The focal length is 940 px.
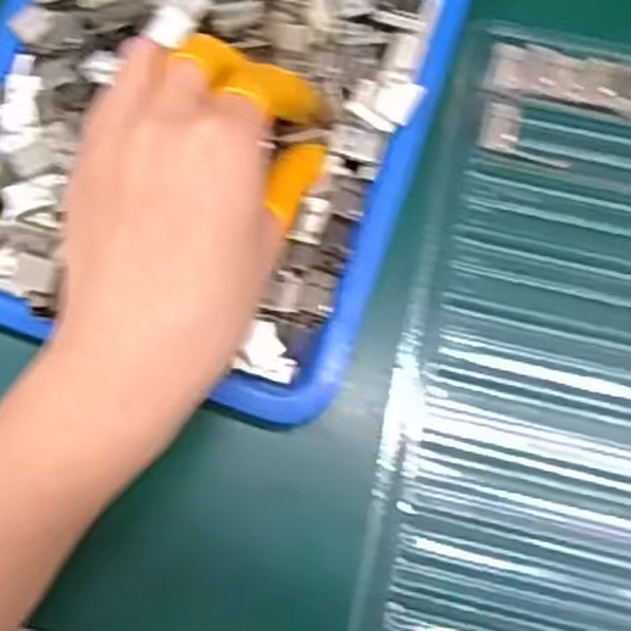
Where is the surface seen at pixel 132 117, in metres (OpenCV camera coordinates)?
(-0.058, -0.063, 0.289)

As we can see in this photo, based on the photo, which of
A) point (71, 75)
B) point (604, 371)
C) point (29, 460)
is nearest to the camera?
point (29, 460)

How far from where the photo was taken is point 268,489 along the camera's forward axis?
37.0 centimetres

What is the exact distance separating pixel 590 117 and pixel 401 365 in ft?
0.423

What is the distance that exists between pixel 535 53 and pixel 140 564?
0.261 metres

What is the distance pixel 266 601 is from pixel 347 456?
62mm

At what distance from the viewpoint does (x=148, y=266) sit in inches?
10.97

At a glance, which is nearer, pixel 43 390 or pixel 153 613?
pixel 43 390

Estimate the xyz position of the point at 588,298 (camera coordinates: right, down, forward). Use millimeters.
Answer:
(109, -8, 388)

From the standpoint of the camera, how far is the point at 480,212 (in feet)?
1.253

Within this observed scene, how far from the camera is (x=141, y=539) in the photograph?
367 mm

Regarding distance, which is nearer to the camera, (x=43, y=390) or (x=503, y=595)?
(x=43, y=390)

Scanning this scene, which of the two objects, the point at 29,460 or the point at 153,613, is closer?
the point at 29,460

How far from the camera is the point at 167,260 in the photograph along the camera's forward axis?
278mm

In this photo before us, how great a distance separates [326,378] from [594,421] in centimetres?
11.1

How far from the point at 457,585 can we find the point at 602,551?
0.188 ft

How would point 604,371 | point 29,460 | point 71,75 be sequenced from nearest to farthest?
point 29,460 → point 71,75 → point 604,371

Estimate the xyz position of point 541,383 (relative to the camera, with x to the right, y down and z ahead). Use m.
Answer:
(0.089, 0.026, 0.383)

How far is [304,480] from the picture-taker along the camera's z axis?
369 millimetres

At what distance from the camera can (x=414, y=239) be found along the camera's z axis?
1.245ft

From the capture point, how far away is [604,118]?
0.388m

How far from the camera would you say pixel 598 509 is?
37.4cm

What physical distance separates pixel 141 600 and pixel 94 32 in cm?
21.9
